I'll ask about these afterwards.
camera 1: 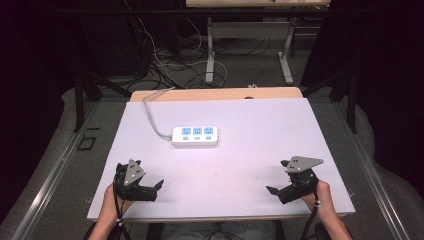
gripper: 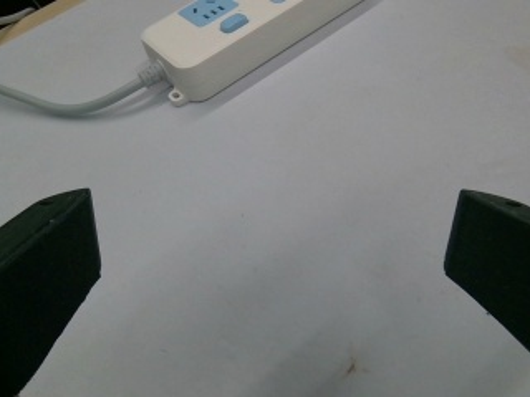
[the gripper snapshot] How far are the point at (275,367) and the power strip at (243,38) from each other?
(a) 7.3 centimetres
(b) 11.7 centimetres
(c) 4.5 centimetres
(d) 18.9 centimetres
(d)

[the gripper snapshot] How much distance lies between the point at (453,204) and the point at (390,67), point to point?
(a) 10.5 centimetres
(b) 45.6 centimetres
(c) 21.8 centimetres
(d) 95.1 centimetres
(a)

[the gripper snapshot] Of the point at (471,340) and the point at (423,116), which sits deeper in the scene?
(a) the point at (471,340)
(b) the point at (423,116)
(b)

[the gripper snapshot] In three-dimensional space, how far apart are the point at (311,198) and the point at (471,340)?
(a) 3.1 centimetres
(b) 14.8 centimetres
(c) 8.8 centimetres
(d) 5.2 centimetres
(c)

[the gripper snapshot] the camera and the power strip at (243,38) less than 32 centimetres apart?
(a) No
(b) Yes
(b)

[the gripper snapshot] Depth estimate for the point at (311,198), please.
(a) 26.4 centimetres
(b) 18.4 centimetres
(b)

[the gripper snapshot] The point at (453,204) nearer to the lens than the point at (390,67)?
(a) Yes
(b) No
(a)

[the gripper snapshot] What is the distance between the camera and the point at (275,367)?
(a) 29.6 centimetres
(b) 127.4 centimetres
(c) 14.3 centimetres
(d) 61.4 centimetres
(c)

